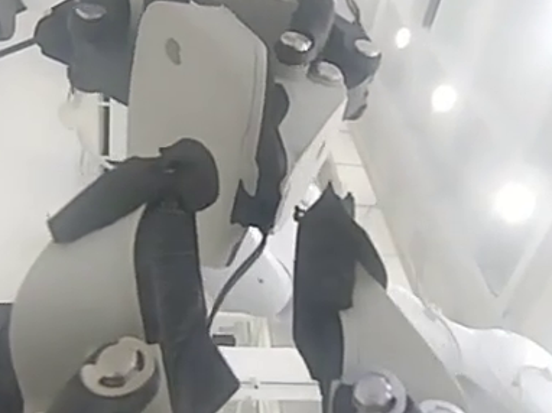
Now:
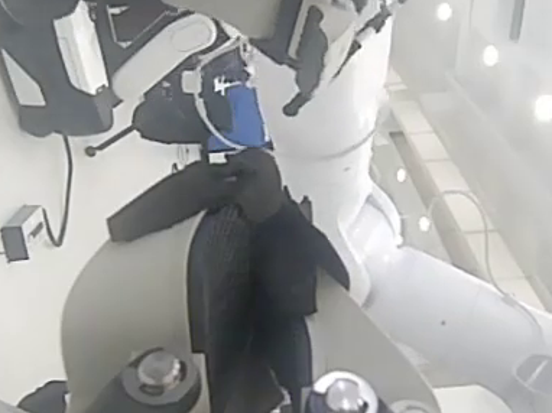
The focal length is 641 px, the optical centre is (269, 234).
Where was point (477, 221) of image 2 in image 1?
[365, 196]
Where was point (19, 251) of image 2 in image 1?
out of view
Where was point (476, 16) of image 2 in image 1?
out of view
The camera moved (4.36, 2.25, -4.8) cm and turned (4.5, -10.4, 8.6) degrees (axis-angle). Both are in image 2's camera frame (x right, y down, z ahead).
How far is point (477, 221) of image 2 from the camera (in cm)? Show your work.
In image 1: (365, 196)
Lens distortion: small
Without the rotation = (365, 196) rotated by (-4.5, 10.4, -8.6) degrees = (485, 222)
Parallax in x = 485 - 477 = 8 px, too small to triangulate
Depth ~ 608.4 cm
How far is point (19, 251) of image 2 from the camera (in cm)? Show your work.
In image 1: out of view, so can't triangulate
Depth ~ 224.9 cm
